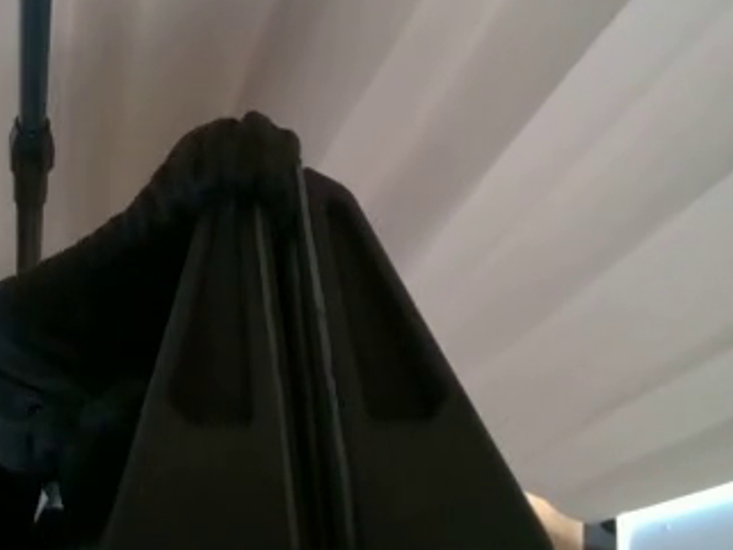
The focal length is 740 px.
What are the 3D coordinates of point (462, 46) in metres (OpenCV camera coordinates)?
(0.090, -0.220, 0.739)

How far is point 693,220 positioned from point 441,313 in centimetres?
35.6

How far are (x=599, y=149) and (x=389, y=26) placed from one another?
0.817 feet

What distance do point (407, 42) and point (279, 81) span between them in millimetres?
174

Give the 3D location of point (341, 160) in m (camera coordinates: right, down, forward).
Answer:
(-0.030, -0.131, 0.866)

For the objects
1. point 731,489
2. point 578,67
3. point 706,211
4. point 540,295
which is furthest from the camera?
point 731,489

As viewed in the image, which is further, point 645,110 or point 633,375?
point 633,375

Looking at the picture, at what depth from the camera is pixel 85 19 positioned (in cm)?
74.9

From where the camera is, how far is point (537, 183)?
2.765ft

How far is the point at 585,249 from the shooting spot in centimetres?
92.5

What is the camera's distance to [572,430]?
130.8 cm

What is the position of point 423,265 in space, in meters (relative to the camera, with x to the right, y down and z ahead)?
(0.070, -0.013, 1.011)

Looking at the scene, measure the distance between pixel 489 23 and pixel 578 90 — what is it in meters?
0.103

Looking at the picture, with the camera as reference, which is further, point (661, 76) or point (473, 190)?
point (473, 190)

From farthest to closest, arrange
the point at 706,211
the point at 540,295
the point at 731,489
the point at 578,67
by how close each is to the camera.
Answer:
the point at 731,489 > the point at 540,295 > the point at 706,211 > the point at 578,67

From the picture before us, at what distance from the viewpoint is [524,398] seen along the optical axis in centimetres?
125.7

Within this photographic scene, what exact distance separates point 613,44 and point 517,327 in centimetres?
48.9

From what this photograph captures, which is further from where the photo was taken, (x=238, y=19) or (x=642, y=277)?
(x=642, y=277)

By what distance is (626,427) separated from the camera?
1258 millimetres

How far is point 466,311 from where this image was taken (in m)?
1.084

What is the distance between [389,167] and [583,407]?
1.802 ft

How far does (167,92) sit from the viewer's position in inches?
32.02

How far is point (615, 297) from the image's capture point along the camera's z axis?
0.991 meters
